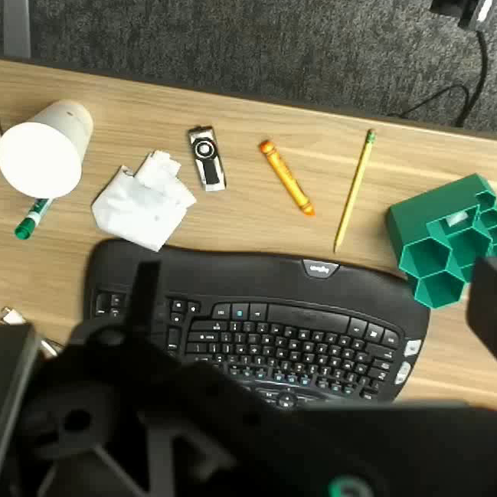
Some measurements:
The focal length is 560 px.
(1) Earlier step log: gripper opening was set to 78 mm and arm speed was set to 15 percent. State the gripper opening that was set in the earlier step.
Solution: The gripper opening was set to 78 mm.
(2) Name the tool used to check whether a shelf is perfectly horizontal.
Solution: A spirit level
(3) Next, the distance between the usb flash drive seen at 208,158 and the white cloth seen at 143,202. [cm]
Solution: 10.5 centimeters
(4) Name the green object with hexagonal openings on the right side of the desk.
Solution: It looks like a honeycomb-style desk organizer.
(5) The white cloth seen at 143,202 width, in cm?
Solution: 10.3 centimeters
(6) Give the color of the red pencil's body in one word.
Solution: Yellow
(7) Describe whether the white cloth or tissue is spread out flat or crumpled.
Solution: It is crumpled and loosely folded over itself.
